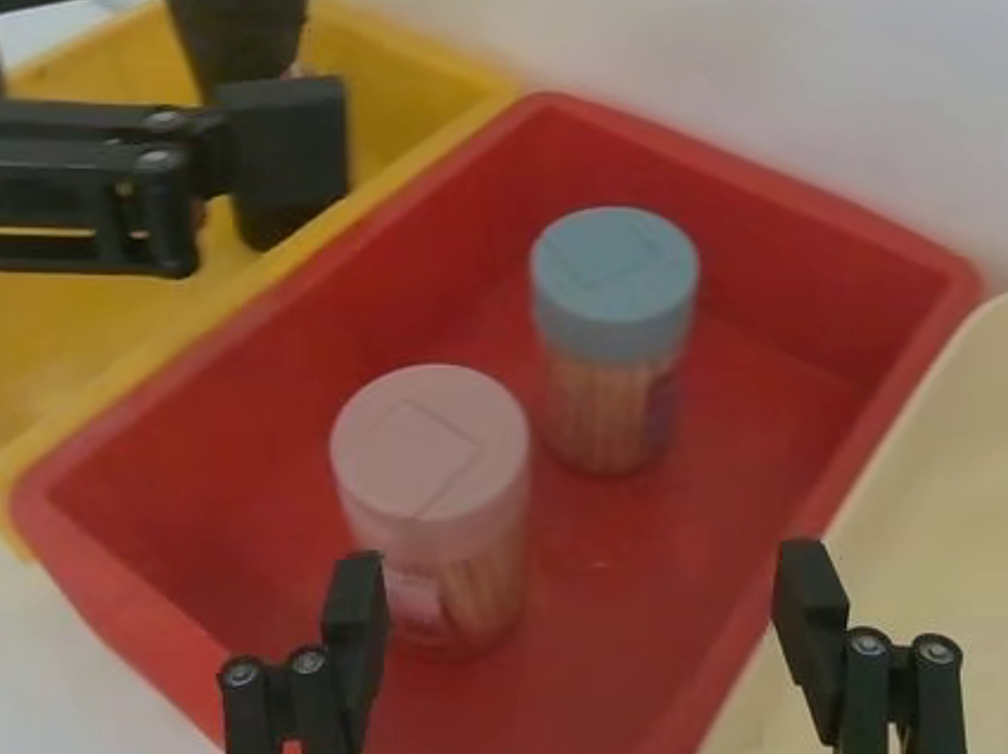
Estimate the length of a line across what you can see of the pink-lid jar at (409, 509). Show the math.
Real span ~ 4.6 cm
Edge pixels: (342, 509), (525, 509)
Span in pixels = 525 - 342 = 183 px
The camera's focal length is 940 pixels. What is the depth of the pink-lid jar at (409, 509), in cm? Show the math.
Distance = focal length * real span / span in pixels = 940 * 4.6 / 183 = 23.6 cm
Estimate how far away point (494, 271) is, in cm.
37.8
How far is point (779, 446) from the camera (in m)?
0.335
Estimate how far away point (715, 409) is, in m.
0.346
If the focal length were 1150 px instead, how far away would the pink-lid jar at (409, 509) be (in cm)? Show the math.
Distance = focal length * real span / span in pixels = 1150 * 4.6 / 183 = 28.9 cm
